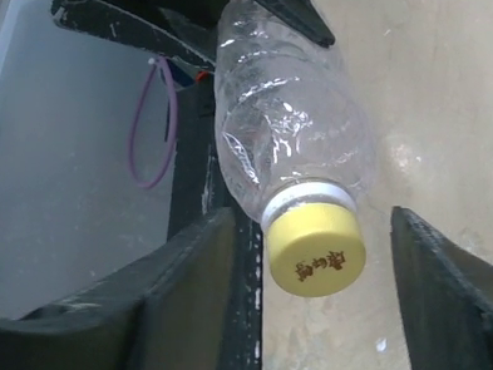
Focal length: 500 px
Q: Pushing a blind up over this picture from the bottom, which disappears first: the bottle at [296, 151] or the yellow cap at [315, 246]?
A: The yellow cap.
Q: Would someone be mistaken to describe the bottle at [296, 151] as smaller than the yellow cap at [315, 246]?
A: Yes.
